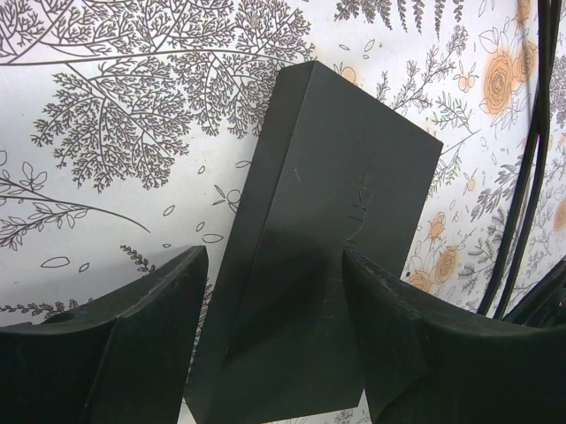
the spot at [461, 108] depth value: 0.236 meters
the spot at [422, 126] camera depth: 0.217 meters
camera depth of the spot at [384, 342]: 0.091 meters
